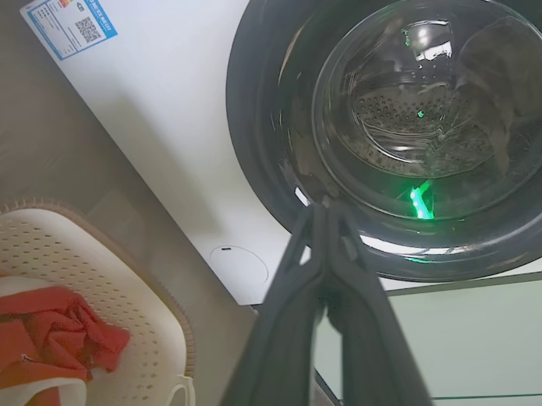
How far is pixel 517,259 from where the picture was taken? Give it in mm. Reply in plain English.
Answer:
Relative to the camera, pixel 517,259 sits at a depth of 493 millimetres.
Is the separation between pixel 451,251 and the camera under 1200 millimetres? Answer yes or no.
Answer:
yes
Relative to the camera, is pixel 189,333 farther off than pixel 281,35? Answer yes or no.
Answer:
yes
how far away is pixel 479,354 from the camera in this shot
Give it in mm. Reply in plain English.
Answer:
Pixel 479,354 appears at a camera distance of 760 millimetres.
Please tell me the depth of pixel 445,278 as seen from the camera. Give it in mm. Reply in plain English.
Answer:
The photo places pixel 445,278 at a depth of 550 millimetres.
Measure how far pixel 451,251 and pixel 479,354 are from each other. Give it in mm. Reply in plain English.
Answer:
The direct distance between pixel 451,251 and pixel 479,354 works out to 376 millimetres.
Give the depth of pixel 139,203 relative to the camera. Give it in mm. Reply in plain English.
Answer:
The camera is separated from pixel 139,203 by 680 millimetres.
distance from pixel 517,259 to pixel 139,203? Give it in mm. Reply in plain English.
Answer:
The distance from pixel 517,259 to pixel 139,203 is 591 millimetres.
